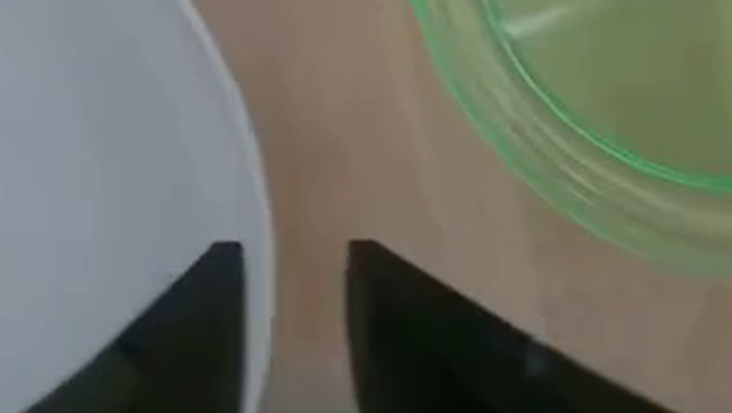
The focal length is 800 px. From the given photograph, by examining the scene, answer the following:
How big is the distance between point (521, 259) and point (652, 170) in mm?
32

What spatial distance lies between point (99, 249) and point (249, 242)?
1.17 inches

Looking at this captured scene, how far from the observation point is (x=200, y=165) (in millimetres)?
152

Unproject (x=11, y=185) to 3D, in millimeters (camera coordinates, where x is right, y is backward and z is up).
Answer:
(-70, -148, 4)

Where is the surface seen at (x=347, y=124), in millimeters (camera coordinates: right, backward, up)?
(-4, -165, 17)

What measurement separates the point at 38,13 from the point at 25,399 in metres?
0.076

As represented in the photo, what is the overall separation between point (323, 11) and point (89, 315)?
0.254ft

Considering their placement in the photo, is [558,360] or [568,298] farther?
[568,298]

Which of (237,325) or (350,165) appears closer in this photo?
(237,325)

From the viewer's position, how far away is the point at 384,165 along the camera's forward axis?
16.8 cm

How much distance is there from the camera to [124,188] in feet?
0.496

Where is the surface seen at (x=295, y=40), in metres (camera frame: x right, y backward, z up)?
(-0.014, -0.162, 0.034)

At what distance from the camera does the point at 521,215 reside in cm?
17.4

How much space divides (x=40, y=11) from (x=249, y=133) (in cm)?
4.7

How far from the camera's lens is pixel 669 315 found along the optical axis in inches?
7.15

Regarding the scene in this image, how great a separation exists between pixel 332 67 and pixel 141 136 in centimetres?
4.2

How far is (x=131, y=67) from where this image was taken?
148 millimetres

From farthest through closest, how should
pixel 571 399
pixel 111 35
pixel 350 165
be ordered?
pixel 350 165 → pixel 111 35 → pixel 571 399

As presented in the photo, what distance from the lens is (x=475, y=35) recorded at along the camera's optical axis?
0.552ft

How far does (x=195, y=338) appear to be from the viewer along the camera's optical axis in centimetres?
7.5

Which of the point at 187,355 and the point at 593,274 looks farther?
the point at 593,274

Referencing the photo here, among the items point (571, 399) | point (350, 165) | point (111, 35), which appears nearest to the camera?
point (571, 399)

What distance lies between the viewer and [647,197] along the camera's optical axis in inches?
7.02
